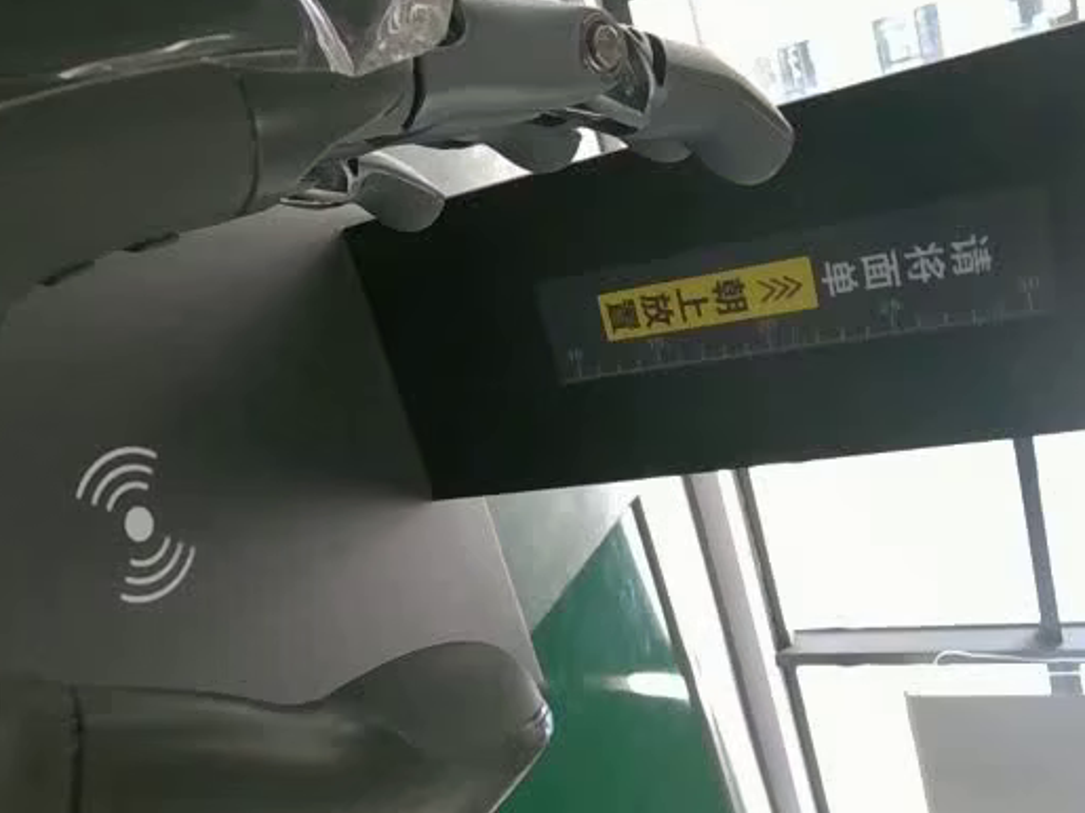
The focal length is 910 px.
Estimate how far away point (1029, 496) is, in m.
1.653
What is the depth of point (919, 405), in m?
0.365
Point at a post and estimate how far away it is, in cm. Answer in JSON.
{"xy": [839, 335], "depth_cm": 36.9}
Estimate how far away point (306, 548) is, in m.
0.402
